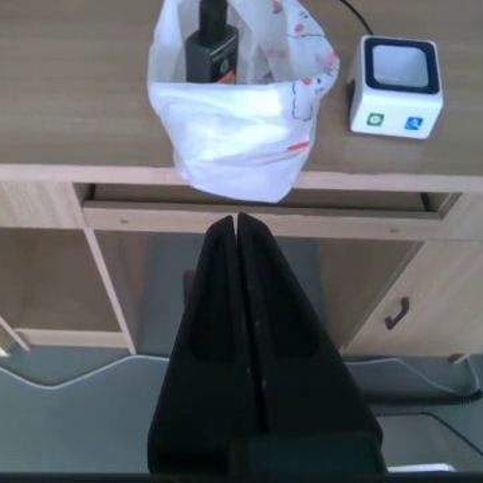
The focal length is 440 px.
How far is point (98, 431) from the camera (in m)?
1.041
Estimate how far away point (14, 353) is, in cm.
115.9
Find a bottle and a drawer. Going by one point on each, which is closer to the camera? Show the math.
Bottle: pixel (213, 42), depth ≈ 50.9 cm
Drawer: pixel (6, 203), depth ≈ 62.0 cm
Depths: 50.9 < 62.0
Closer to the camera: bottle
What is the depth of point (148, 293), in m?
1.258
